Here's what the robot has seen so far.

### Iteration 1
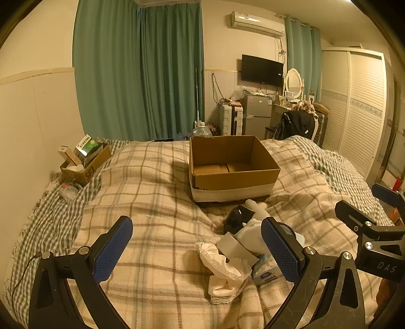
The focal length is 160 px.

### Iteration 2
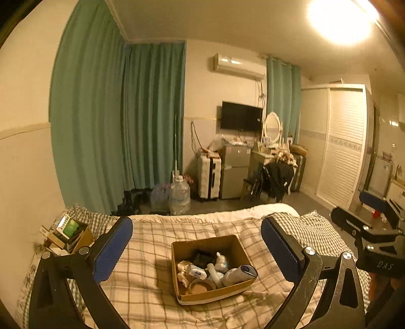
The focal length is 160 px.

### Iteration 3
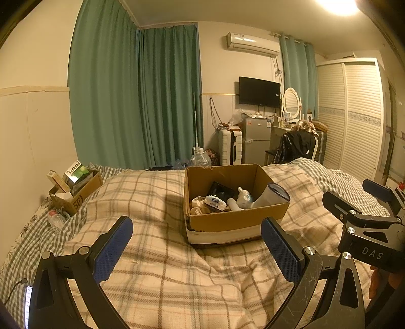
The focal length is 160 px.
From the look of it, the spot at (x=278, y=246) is eight centimetres from the camera.
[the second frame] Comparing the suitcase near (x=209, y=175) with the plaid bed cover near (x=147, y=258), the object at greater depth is the suitcase.
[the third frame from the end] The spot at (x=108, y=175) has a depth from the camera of thirty-nine centimetres.
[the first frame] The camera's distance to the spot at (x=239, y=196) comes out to thirty-seven centimetres.
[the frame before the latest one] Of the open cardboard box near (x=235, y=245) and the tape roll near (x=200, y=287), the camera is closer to the tape roll.
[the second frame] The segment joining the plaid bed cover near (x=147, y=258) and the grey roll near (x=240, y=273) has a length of thirty centimetres.
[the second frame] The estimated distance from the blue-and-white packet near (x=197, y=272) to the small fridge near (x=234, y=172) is one hundred eighty-nine centimetres.
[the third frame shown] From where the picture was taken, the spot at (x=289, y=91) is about one hundred ninety-nine centimetres away.
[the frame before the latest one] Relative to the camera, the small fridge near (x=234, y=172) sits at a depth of two hundred seventeen centimetres.
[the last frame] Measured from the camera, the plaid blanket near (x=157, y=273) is twenty centimetres away.
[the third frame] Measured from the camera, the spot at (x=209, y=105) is two hundred eighteen centimetres away.
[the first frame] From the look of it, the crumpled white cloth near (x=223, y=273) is seventeen centimetres from the camera.
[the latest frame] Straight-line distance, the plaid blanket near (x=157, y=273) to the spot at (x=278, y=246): twenty centimetres.
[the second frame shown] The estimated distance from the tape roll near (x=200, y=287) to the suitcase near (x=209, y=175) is one hundred seventy-three centimetres.
